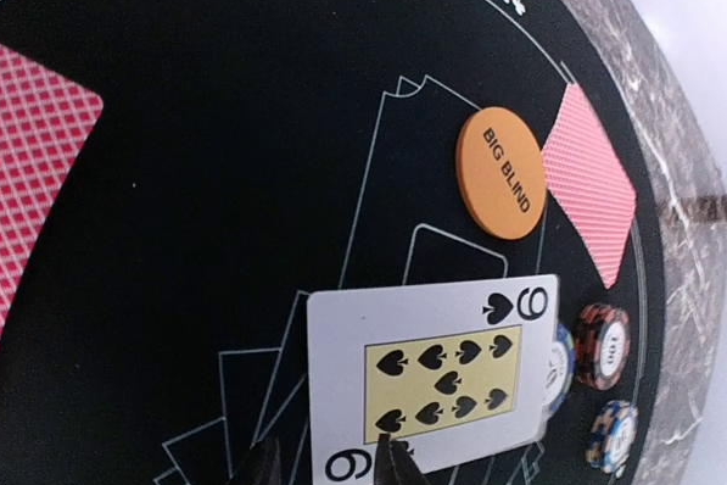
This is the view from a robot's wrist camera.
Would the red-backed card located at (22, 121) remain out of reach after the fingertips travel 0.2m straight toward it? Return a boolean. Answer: False
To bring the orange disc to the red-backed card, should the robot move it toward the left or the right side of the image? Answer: left
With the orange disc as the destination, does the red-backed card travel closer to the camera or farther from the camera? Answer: farther
